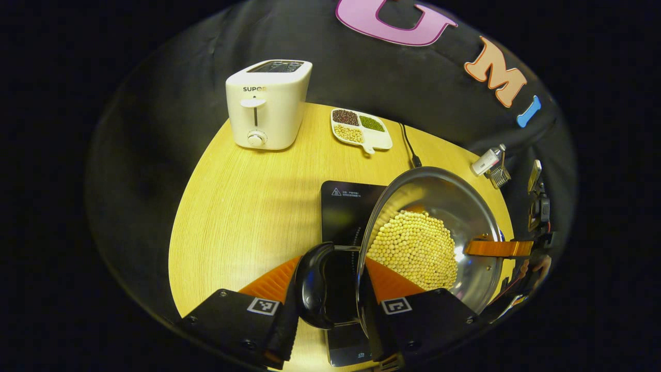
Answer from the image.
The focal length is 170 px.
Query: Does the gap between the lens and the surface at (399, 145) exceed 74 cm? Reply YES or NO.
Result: NO.
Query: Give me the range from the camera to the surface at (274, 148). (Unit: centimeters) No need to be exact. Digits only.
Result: 27
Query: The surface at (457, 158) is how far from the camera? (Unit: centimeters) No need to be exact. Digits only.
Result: 48
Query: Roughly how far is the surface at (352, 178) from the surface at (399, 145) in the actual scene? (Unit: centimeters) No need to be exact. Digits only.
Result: 20
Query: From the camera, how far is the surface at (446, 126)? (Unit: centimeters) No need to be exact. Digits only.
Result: 45
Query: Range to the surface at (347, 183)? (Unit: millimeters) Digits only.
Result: 224
